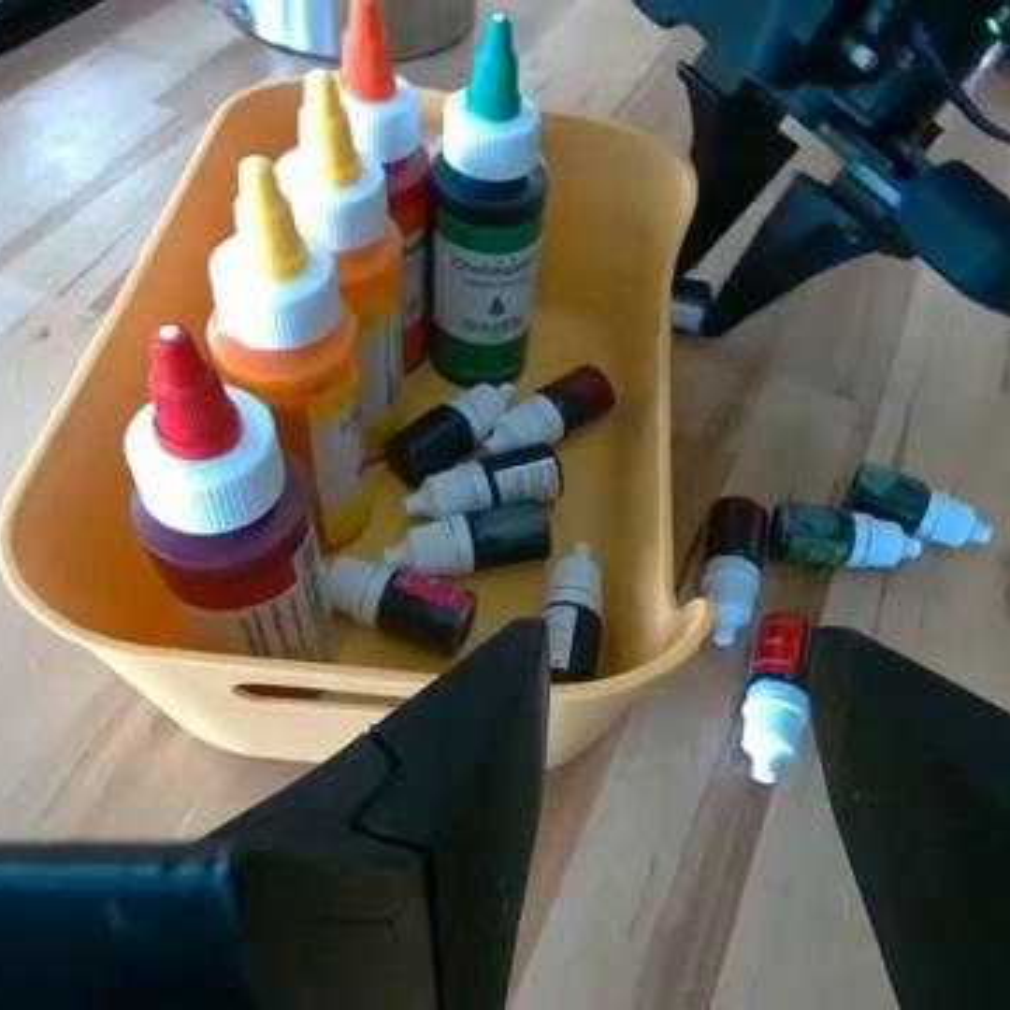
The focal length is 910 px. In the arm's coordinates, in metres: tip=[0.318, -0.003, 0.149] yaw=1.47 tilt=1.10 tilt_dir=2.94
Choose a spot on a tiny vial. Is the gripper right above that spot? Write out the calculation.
Tiny vial: at (506, 478)
Going straight down, the gripper lands at: (545, 994)
Error right in the picture ~ -0.022 m
Error up in the picture ~ 0.136 m
Picture right, in the arm's axes = (cos(yaw), sin(yaw)) = (cos(1.47), sin(1.47)) = (0.101, 0.995)
Picture up, in the arm's axes = (-sin(yaw), cos(yaw)) = (-0.995, 0.101)
Move = error right * picture right + error up * picture up = -0.022 * (0.101, 0.995) + 0.136 * (-0.995, 0.101) = (-0.138, -0.008) m
New position = tip + move = (0.318, -0.003) + (-0.138, -0.008) = (0.180, -0.011) m
Distance to move = sqrt((-0.138)**2 + (-0.008)**2) = 0.138 m
Lined up (within 0.02 m)? 0.138 >= 0.02, so no
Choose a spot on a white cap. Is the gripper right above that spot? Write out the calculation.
White cap: at (206, 495)
Going straight down, the gripper lands at: (545, 994)
Error right in the picture ~ -0.079 m
Error up in the picture ~ 0.056 m
Picture right, in the arm's axes = (cos(yaw), sin(yaw)) = (cos(1.47), sin(1.47)) = (0.101, 0.995)
Picture up, in the arm's axes = (-sin(yaw), cos(yaw)) = (-0.995, 0.101)
Move = error right * picture right + error up * picture up = -0.079 * (0.101, 0.995) + 0.056 * (-0.995, 0.101) = (-0.064, -0.073) m
New position = tip + move = (0.318, -0.003) + (-0.064, -0.073) = (0.254, -0.076) m
Distance to move = sqrt((-0.064)**2 + (-0.073)**2) = 0.097 m
Lined up (within 0.02 m)? 0.097 >= 0.02, so no
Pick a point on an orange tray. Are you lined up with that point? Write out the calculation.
Orange tray: at (267, 705)
Going straight down, the gripper lands at: (545, 994)
Error right in the picture ~ -0.066 m
Error up in the picture ~ 0.037 m
Picture right, in the arm's axes = (cos(yaw), sin(yaw)) = (cos(1.47), sin(1.47)) = (0.101, 0.995)
Picture up, in the arm's axes = (-sin(yaw), cos(yaw)) = (-0.995, 0.101)
Move = error right * picture right + error up * picture up = -0.066 * (0.101, 0.995) + 0.037 * (-0.995, 0.101) = (-0.043, -0.062) m
New position = tip + move = (0.318, -0.003) + (-0.043, -0.062) = (0.275, -0.065) m
Distance to move = sqrt((-0.043)**2 + (-0.062)**2) = 0.075 m
Lined up (within 0.02 m)? 0.075 >= 0.02, so no
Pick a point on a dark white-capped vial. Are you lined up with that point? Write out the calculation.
Dark white-capped vial: at (461, 545)
Going straight down, the gripper lands at: (545, 994)
Error right in the picture ~ -0.033 m
Error up in the picture ~ 0.111 m
Picture right, in the arm's axes = (cos(yaw), sin(yaw)) = (cos(1.47), sin(1.47)) = (0.101, 0.995)
Picture up, in the arm's axes = (-sin(yaw), cos(yaw)) = (-0.995, 0.101)
Move = error right * picture right + error up * picture up = -0.033 * (0.101, 0.995) + 0.111 * (-0.995, 0.101) = (-0.114, -0.022) m
New position = tip + move = (0.318, -0.003) + (-0.114, -0.022) = (0.204, -0.025) m
Distance to move = sqrt((-0.114)**2 + (-0.022)**2) = 0.116 m
Lined up (within 0.02 m)? 0.116 >= 0.02, so no
